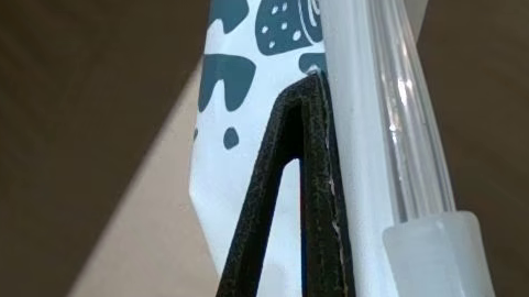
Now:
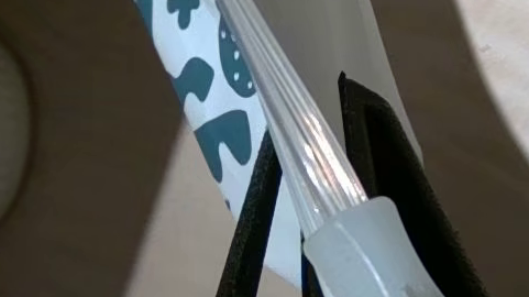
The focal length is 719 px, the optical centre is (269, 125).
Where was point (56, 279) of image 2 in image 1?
out of view
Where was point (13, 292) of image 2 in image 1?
out of view
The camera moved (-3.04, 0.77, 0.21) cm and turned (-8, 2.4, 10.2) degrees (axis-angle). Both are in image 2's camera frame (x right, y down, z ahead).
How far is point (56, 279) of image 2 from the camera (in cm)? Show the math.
Match in image 1: out of view, so can't triangulate
Depth ≈ 25.5 cm
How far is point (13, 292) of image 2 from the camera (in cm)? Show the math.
Match in image 1: out of view, so can't triangulate
Depth ≈ 26.5 cm
